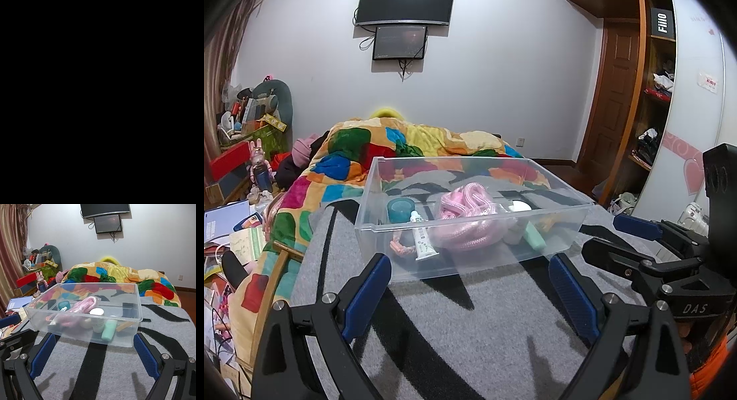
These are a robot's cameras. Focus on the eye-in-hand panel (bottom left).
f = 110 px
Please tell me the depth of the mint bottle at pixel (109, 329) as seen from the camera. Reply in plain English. Around 17.2 cm.
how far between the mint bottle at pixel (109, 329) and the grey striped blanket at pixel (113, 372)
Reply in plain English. 7.4 cm
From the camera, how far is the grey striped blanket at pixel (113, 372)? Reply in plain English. Maybe 14.2 cm.
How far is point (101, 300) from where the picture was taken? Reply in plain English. About 32.9 cm.
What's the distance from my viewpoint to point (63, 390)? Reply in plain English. Roughly 11.5 cm.
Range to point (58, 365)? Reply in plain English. Roughly 15.9 cm from the viewpoint.
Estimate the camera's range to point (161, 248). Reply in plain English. Its depth is about 129.7 cm.
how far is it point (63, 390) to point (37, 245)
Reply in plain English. Estimated: 241.4 cm.
